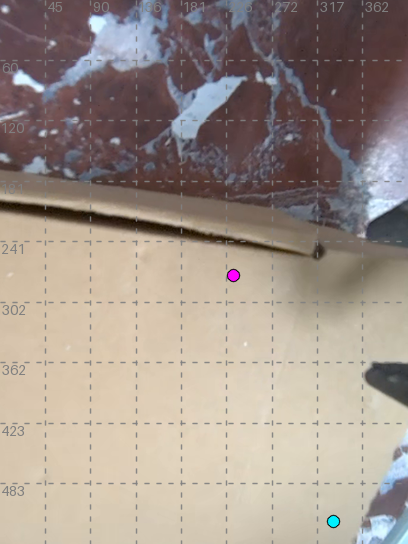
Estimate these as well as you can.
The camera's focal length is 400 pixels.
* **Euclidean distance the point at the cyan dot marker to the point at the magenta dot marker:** 106mm
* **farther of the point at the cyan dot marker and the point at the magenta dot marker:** The point at the cyan dot marker
